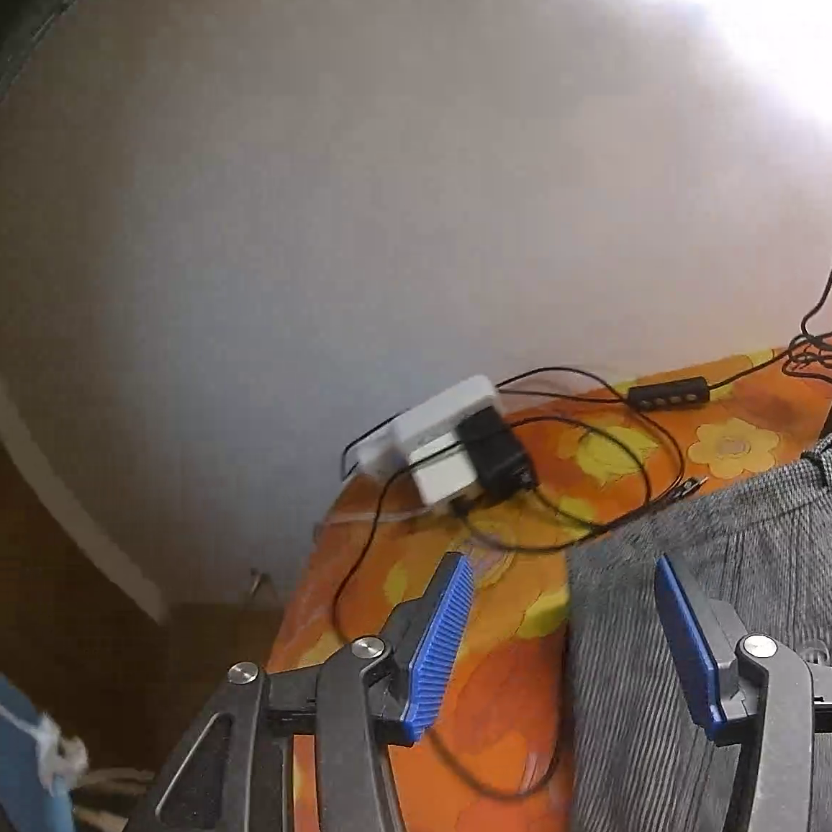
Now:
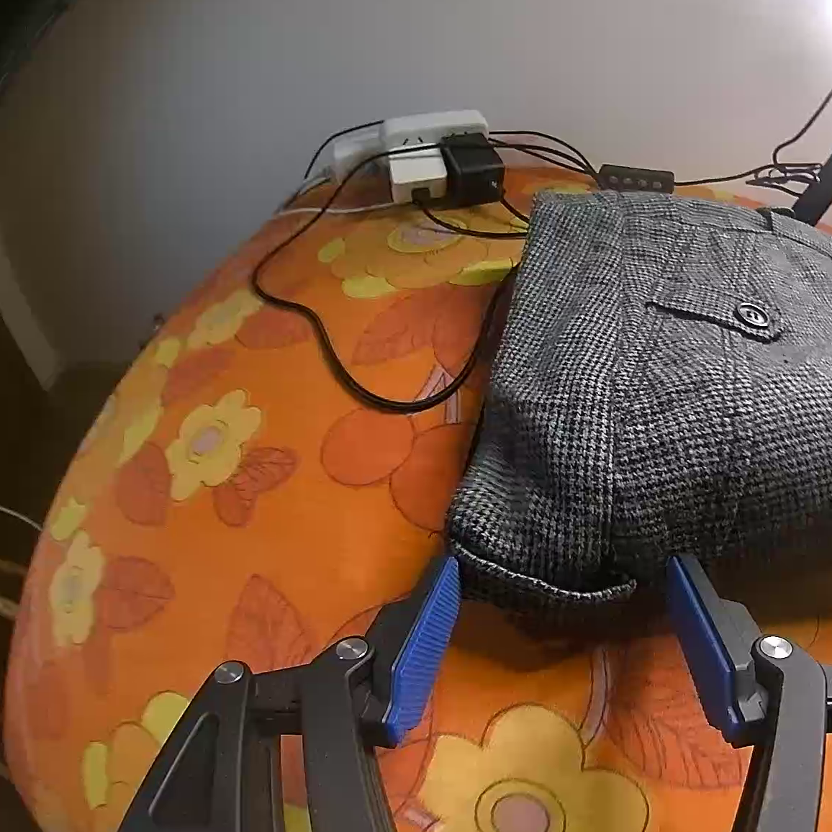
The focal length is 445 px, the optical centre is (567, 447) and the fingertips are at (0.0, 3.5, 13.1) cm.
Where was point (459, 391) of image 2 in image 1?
[553, 781]
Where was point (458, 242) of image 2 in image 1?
[511, 565]
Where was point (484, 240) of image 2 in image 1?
[535, 558]
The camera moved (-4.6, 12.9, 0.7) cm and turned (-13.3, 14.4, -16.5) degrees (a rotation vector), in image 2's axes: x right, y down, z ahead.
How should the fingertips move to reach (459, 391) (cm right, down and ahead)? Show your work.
Same point in image 1: (553, 781)
Lens distortion: too large to triangulate
Depth ≈ 18.6 cm
Right of the camera = (x - centre x) * depth / focal length = (459 - 567) * 18.6 / 445 = -4.5 cm
Down from the camera = (y - centre y) * depth / focal length = (391 - 447) * 18.6 / 445 = -2.3 cm
From the fingertips = (right, down, depth) - fingertips = (-4.5, -2.3, 18.6) - (0.0, 3.5, 13.1) = (-4.5, -5.8, 5.5) cm
Would closing now pinch that exact spot? no
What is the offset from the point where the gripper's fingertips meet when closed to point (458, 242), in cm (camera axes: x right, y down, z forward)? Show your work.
Same point in image 1: (511, 565)
Lens distortion: too large to triangulate
Depth ≈ 26.9 cm
Right of the camera ≈ -7.3 cm
Down from the camera ≈ -13.8 cm
From the fingertips = (right, down, depth) - fingertips = (-7.3, -13.8, 26.9) - (0.0, 3.5, 13.1) = (-7.3, -17.3, 13.8) cm
Would closing now pinch that exact spot? no
